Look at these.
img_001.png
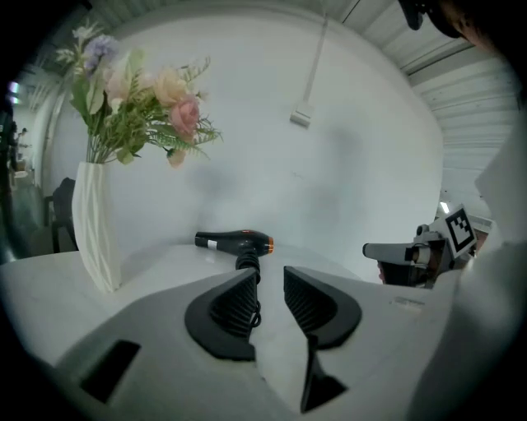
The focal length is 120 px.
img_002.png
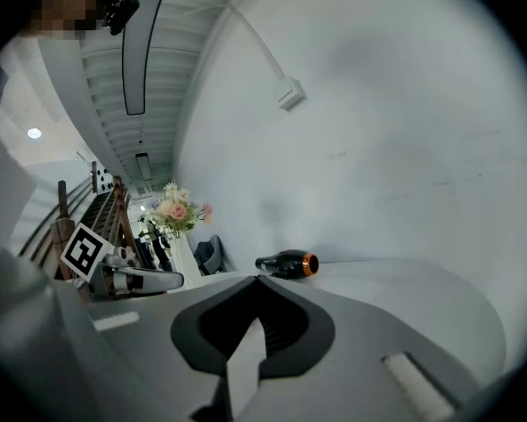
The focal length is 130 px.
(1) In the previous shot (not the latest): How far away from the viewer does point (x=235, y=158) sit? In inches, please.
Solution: 18.8
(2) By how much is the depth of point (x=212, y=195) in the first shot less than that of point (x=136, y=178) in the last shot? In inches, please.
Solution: 82.1
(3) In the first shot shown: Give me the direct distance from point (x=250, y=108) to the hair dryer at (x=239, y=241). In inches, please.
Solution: 20.7
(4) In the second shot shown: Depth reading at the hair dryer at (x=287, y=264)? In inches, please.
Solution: 13.6
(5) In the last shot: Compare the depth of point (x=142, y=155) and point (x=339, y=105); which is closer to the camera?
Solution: point (x=339, y=105)
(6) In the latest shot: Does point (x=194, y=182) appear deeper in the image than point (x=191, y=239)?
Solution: nope
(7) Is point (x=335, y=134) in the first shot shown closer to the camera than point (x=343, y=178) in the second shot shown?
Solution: nope
